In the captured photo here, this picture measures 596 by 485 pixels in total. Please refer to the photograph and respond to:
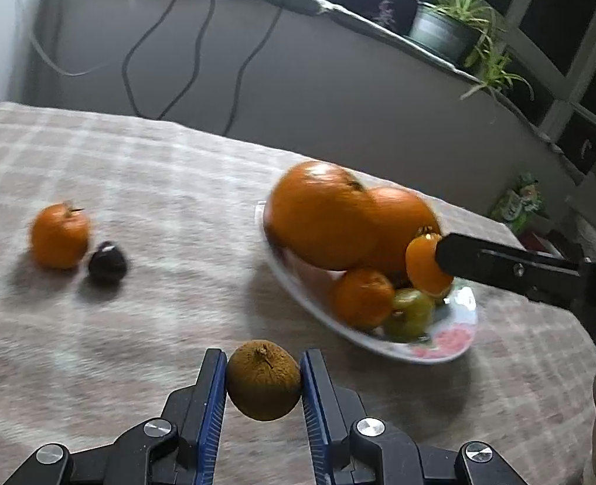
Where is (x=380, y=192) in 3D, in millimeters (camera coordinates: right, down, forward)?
(61, -38, 261)

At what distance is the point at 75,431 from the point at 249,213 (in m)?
0.20

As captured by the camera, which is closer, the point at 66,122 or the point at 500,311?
the point at 66,122

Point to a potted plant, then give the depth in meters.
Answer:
[446, 30], 0.646 meters

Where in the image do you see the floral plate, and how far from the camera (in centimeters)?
(440, 339), 21.8 centimeters

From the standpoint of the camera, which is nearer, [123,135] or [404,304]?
[404,304]

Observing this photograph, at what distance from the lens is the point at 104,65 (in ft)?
1.59

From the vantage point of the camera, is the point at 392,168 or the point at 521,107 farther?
the point at 521,107

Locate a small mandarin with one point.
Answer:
(363, 297)

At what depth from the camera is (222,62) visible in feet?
1.79

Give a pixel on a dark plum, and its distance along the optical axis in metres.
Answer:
(107, 261), 0.173 metres

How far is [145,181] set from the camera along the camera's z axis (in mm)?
261

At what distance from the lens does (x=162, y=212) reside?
0.24 meters

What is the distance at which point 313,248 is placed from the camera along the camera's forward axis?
0.664ft

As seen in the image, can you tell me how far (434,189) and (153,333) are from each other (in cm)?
85.0

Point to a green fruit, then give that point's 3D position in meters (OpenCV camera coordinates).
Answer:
(411, 312), at (0.072, 0.043, 0.215)

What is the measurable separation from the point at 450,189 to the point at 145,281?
0.87 m

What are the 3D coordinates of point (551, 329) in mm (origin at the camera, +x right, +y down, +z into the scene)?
(319, 100, 357)

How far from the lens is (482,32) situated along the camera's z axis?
0.63m

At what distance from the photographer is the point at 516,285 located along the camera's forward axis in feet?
0.41

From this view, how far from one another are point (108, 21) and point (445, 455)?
2.128 ft

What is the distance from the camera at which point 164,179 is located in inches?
10.75

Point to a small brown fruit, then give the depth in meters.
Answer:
(262, 379), 0.104 meters
